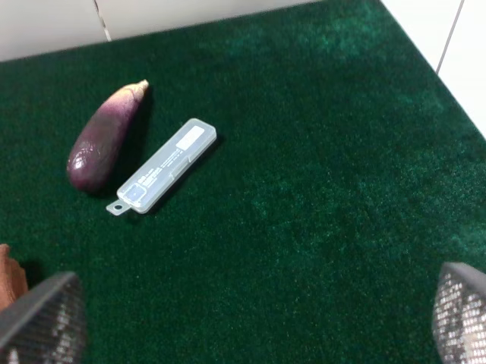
> How far from the tips of my gripper is the white barcode label near <196, 132>? Tell me briefly.
About 39.5 centimetres from the white barcode label near <196, 132>.
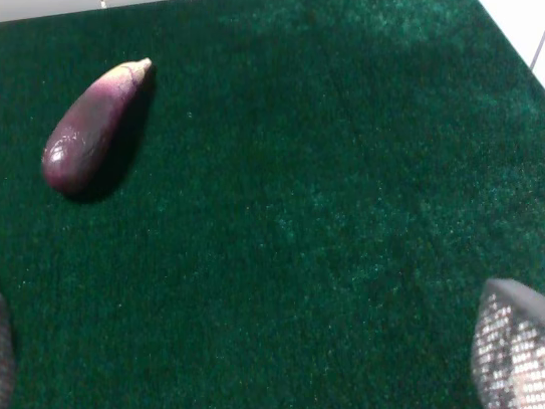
> How far from the tips of my gripper is the eggplant? Tell me briefly.
About 37.7 centimetres from the eggplant.
